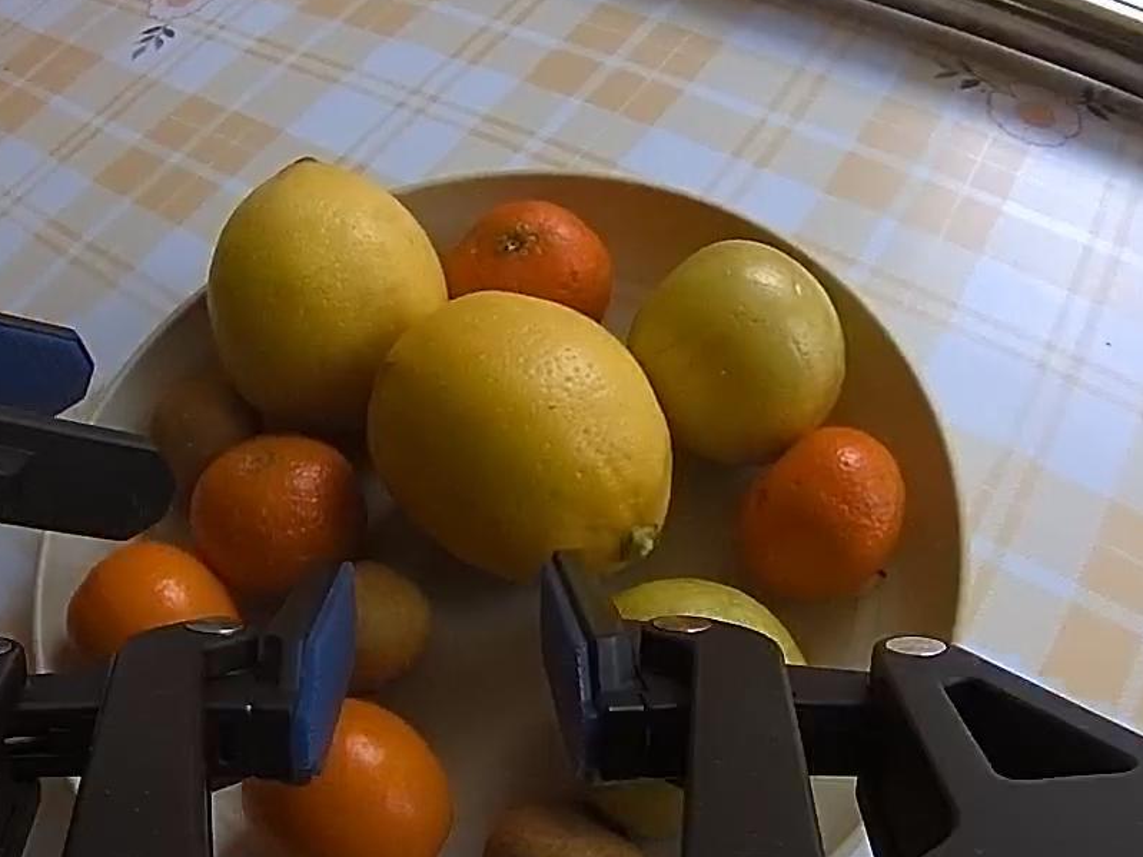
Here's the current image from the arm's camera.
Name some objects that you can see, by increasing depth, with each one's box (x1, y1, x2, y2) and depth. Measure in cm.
1. yellow lemon: [589, 577, 805, 841]; 16.4 cm
2. yellow lemon: [368, 292, 672, 579]; 19.2 cm
3. brown kiwi: [349, 561, 431, 692]; 20.4 cm
4. yellow lemon: [628, 239, 845, 464]; 20.7 cm
5. yellow lemon: [206, 159, 446, 432]; 22.5 cm
6. brown kiwi: [147, 371, 259, 506]; 24.0 cm

